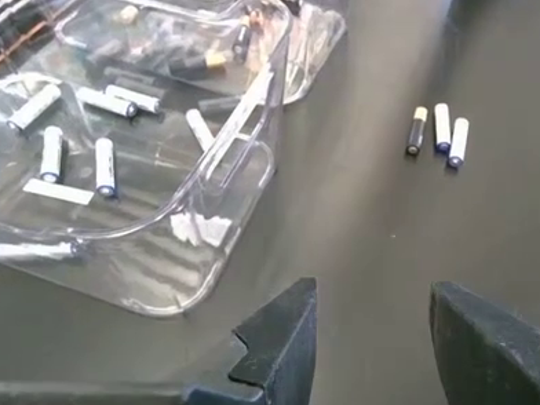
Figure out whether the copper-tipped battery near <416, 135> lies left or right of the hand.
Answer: Right.
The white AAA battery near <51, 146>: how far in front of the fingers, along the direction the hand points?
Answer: Approximately 200 mm.
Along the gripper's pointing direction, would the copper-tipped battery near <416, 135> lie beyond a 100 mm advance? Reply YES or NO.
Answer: YES.
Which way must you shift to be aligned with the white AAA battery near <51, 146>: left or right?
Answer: Left.
